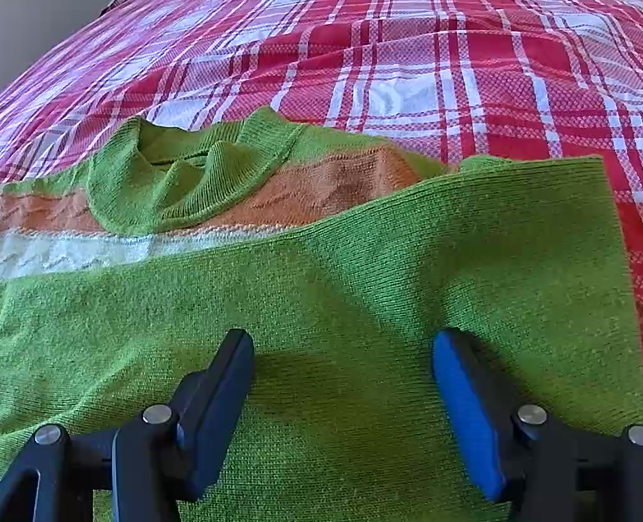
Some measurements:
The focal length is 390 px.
The distance between the lens and the green knitted sweater at (337, 256) is 13.2 centimetres.
From where the picture was taken, the surface at (99, 27) is about 79.2 centimetres away.
Looking at the surface at (412, 309) and the surface at (202, 28), the one further back is the surface at (202, 28).
